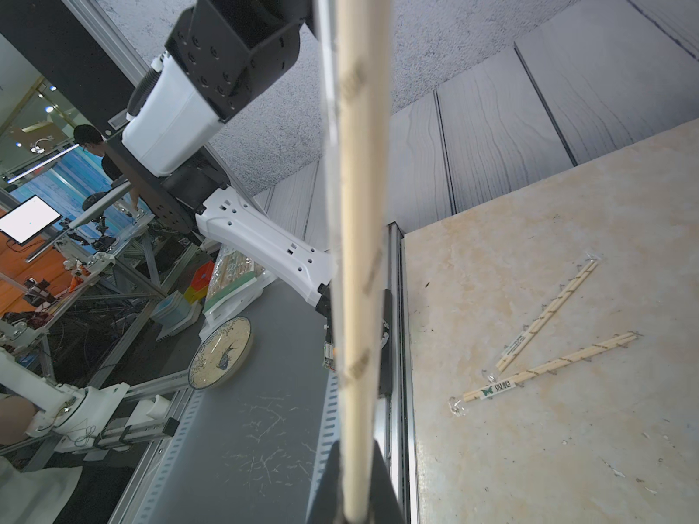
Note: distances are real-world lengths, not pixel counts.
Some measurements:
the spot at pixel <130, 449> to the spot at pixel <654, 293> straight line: 41 inches.
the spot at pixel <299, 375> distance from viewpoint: 20 inches.
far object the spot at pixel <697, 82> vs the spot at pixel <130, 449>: The spot at pixel <130, 449>.
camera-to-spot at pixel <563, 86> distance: 19 inches.
